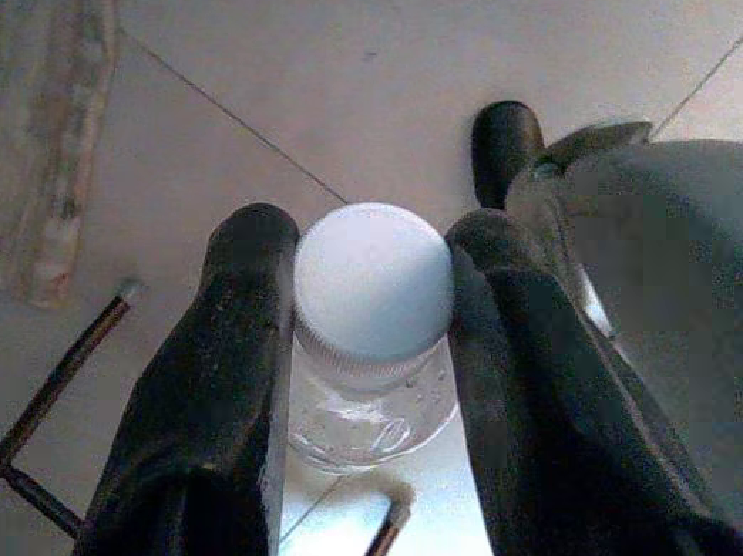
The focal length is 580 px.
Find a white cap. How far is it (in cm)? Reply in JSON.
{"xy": [373, 295], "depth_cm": 9.1}
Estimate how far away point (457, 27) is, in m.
0.600
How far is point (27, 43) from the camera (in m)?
0.663
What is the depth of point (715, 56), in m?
0.576
